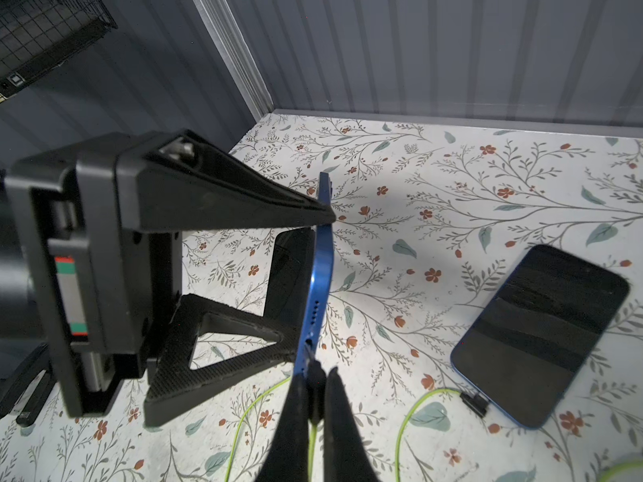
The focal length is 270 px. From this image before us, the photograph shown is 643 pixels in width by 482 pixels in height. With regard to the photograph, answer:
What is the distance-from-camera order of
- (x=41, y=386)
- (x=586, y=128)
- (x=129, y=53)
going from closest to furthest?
(x=586, y=128)
(x=41, y=386)
(x=129, y=53)

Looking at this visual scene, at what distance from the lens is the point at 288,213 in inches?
4.21

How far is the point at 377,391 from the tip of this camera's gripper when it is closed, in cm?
18.1

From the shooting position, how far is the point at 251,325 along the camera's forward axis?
15.9cm

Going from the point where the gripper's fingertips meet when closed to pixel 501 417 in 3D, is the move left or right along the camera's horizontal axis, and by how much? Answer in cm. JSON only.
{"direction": "right", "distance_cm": 14.1}

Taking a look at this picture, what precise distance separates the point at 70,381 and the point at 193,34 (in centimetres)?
67.1

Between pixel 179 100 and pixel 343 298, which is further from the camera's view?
pixel 179 100

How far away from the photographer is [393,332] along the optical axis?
27.4cm

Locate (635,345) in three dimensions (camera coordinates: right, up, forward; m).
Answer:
(0.244, -0.076, 0.212)

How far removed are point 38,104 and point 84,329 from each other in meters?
0.536

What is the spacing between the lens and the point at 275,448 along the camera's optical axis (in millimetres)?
65

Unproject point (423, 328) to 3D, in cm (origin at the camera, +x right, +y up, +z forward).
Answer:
(10.0, -8.0, 26.7)

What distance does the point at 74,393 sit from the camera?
0.102 meters

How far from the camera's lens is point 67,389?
101 mm

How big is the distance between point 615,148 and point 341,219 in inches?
12.60

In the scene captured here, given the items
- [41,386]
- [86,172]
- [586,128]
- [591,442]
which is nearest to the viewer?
[86,172]

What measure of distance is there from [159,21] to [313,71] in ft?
1.000

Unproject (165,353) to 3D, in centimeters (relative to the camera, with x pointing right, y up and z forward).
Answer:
(-7.6, -5.1, 13.2)

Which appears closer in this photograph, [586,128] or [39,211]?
[39,211]

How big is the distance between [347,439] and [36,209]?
0.098 meters

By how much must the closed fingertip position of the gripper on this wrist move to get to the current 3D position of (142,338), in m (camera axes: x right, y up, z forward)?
(-0.070, 0.014, 0.010)

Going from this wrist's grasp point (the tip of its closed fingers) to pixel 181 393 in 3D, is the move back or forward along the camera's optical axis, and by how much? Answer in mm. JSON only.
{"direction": "forward", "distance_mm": 23}

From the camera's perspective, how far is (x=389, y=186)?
38.8 centimetres

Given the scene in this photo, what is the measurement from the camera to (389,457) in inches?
8.74

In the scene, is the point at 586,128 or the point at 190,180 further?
the point at 586,128

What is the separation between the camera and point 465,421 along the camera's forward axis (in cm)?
22.0

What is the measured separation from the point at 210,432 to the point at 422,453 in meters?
0.204
